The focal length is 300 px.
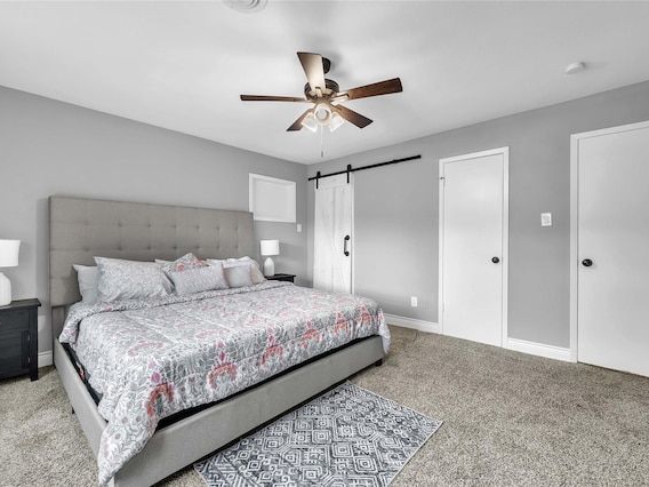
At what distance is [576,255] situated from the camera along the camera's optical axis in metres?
2.83

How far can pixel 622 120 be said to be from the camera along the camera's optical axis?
8.55ft

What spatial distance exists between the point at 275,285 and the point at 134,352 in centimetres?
205

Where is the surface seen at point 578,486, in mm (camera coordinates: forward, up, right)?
(1427, -1164, 1221)

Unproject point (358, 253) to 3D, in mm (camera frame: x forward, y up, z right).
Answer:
(4627, -148, 522)

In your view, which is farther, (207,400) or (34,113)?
(34,113)

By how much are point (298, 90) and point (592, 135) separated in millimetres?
2719

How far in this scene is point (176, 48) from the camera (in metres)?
2.15

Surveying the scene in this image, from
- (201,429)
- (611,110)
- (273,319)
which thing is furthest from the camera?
(611,110)

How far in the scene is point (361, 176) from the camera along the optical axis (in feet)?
14.9

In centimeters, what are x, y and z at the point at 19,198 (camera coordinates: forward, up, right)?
(274, 40, -270)

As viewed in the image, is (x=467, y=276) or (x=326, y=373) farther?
(x=467, y=276)

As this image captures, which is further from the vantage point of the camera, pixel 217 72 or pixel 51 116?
pixel 51 116

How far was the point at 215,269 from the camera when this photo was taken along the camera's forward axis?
322 centimetres

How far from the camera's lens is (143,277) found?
2.75 m

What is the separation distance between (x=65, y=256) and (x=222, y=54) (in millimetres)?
2313

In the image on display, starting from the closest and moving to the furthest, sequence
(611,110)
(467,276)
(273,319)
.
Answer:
(273,319) → (611,110) → (467,276)

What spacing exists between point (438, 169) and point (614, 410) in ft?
9.00

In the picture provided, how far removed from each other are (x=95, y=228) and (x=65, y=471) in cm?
217

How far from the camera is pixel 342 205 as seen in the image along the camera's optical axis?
15.7 ft

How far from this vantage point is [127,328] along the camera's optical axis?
73.3 inches

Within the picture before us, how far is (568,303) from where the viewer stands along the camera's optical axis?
2.87 meters

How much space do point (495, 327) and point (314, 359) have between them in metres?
2.25
